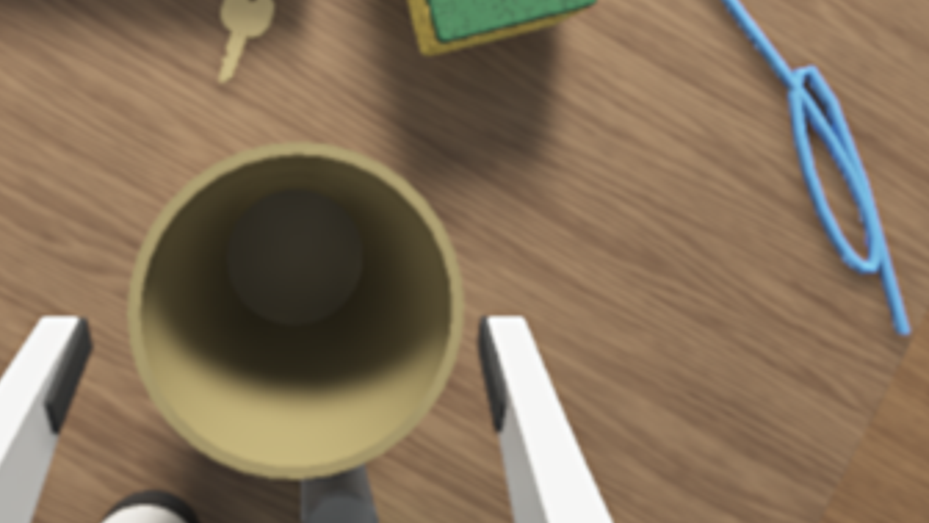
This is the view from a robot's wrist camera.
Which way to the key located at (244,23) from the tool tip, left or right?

left

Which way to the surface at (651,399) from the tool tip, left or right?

right

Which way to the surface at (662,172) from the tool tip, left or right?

right

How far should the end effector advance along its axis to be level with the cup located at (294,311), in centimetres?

12.9

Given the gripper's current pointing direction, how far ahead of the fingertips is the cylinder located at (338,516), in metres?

0.058

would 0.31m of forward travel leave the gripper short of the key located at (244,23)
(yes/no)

No.

